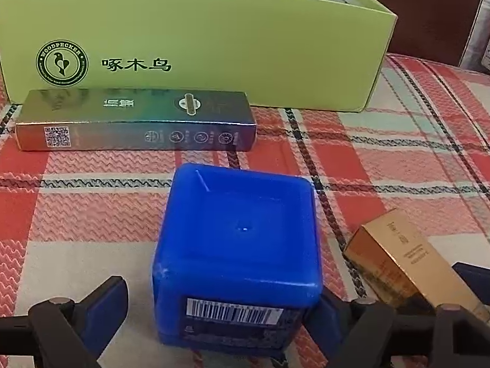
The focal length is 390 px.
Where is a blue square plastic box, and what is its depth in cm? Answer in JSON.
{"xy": [236, 267], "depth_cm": 11.2}
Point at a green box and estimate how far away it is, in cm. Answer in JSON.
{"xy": [297, 48], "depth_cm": 24.5}
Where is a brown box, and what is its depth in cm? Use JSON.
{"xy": [396, 262], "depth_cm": 16.2}
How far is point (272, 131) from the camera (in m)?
0.260
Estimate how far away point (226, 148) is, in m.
0.239
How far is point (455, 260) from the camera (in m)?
0.199
